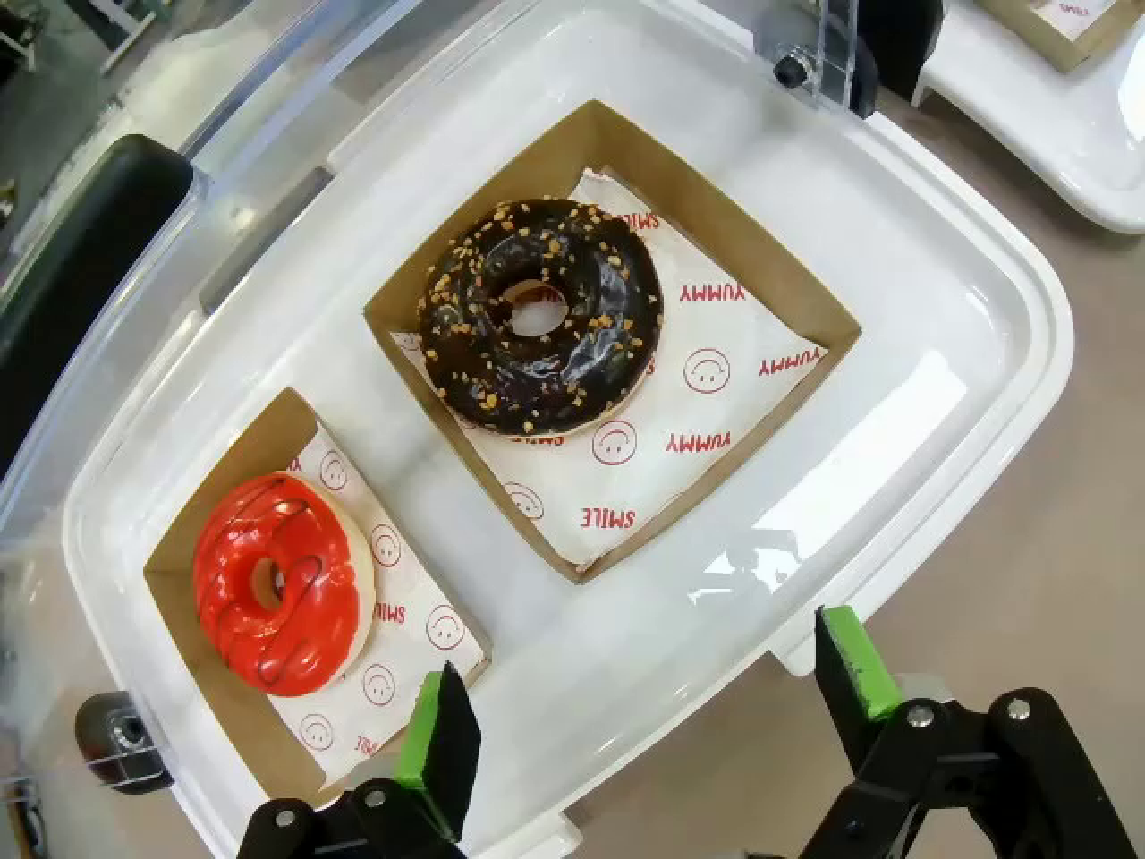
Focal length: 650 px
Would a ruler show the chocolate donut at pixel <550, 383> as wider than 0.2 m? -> No
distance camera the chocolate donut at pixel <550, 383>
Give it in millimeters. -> 224 mm
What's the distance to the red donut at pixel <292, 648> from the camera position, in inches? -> 9.2 in
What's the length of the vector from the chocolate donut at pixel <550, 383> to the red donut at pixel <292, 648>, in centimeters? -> 14.7 cm
